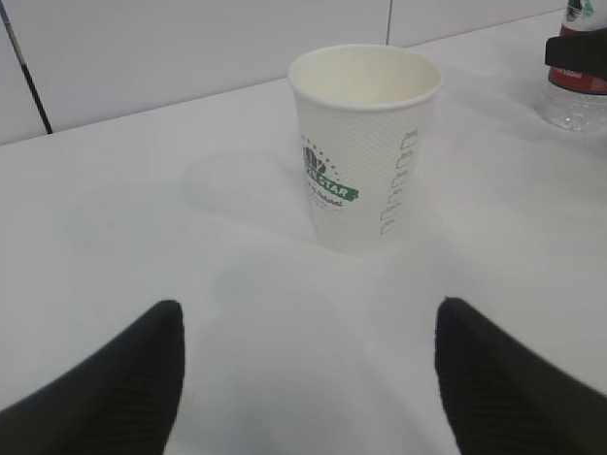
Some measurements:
> What's the z-distance of the cup near (364, 142) from the camera?
A. 12.5 cm
B. 57.0 cm
C. 5.8 cm
D. 26.7 cm
D
> How far is it from point (56, 327) over to the cup near (364, 142)?
A. 11.7 cm
B. 38.5 cm
C. 21.2 cm
D. 69.8 cm
C
> Need the closer of point (377, 62) and point (25, 202) to the camera.
A. point (377, 62)
B. point (25, 202)
A
